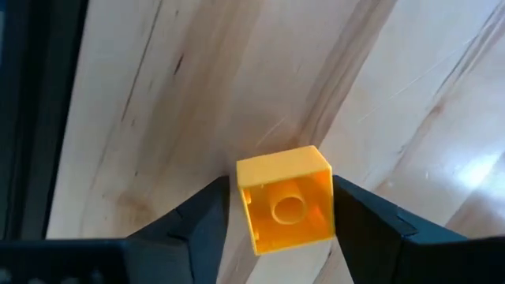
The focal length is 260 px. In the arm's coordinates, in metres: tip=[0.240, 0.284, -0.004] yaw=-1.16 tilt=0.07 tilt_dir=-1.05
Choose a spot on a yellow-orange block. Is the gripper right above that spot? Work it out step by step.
Yellow-orange block: pixel (282, 177)
Going straight down, the gripper lands at: (281, 186)
Gap right in the image ≈ -0.003 m
Gap up in the image ≈ 0.015 m
Image right, in the arm's axes = (cos(yaw), sin(yaw)) = (cos(-1.16), sin(-1.16)) = (0.399, -0.917)
Image up, in the arm's axes = (-sin(yaw), cos(yaw)) = (0.917, 0.399)
Move = gap right × image right + gap up × image up = -0.003 × (0.399, -0.917) + 0.015 × (0.917, 0.399) = (0.013, 0.009) m
New position = tip + move = (0.240, 0.284) + (0.013, 0.009) = (0.253, 0.293) m
Distance to move = √(0.013² + 0.009²) = 0.016 m
Lined up (within 0.02 m)? 0.016 < 0.02, so yes
